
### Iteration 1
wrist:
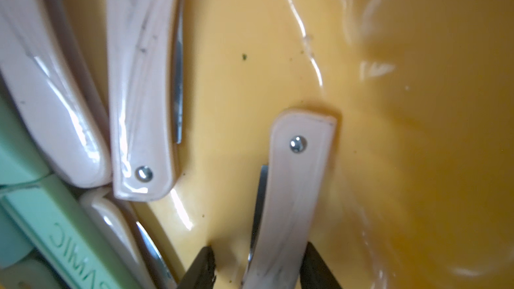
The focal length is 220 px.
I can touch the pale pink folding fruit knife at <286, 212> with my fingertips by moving 1.1 cm right, 2.8 cm up and 0.2 cm back.

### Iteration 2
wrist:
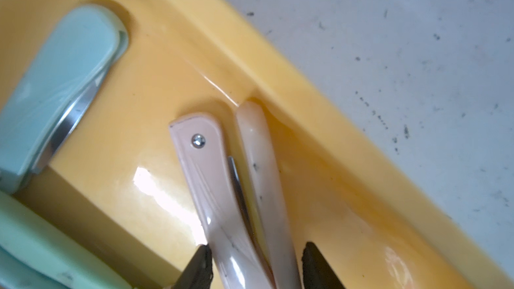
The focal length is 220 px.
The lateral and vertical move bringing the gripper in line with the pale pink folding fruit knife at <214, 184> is 1.7 cm left and 2.9 cm up.

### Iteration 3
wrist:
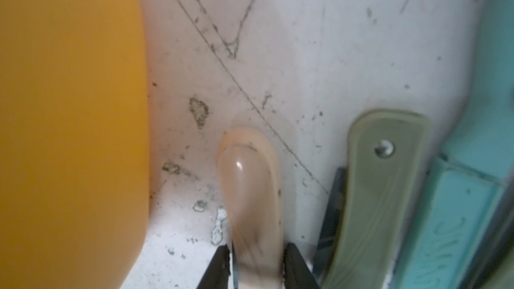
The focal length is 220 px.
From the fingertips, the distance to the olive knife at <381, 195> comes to 5.7 cm.

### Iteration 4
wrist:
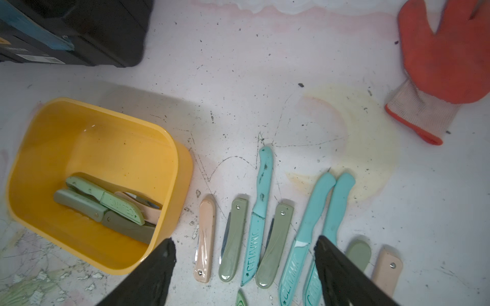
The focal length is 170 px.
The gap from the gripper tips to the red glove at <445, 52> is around 31.5 cm.
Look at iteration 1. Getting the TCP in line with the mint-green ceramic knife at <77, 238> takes 6.2 cm left and 2.3 cm up.
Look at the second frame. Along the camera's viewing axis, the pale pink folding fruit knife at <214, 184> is 9.2 cm out.
